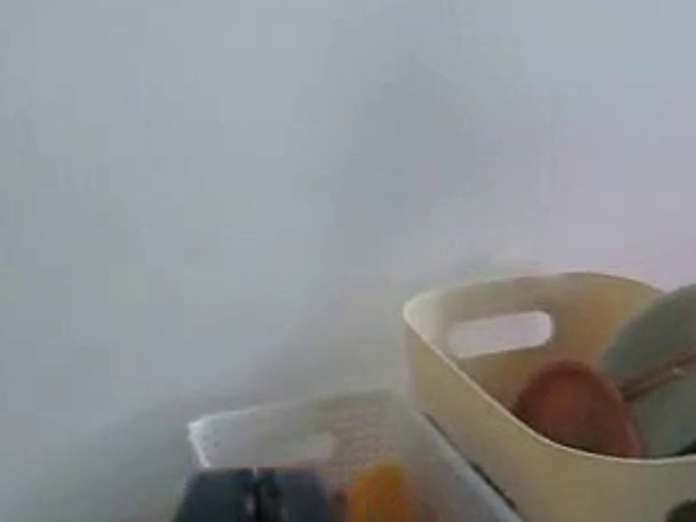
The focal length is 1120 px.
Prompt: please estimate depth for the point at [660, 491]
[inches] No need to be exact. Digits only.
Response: 22

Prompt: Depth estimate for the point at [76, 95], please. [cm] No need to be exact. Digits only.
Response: 64

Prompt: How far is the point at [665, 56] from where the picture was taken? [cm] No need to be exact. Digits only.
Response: 80

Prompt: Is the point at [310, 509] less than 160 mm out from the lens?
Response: Yes

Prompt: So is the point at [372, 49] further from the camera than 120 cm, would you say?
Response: No

